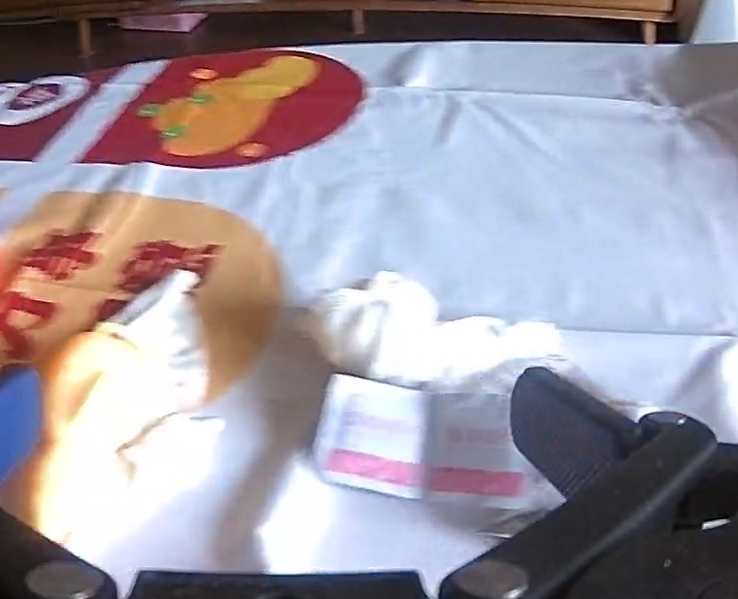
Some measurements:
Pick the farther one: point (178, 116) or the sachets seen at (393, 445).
point (178, 116)
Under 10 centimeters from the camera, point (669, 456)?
yes
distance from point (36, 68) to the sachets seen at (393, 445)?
196.2 centimeters
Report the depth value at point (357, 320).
32.6 centimeters
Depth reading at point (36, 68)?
186.3 centimeters
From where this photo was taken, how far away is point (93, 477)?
29.3 centimeters
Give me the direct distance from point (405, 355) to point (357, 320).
2.6 centimeters
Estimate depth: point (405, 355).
32.4 centimeters
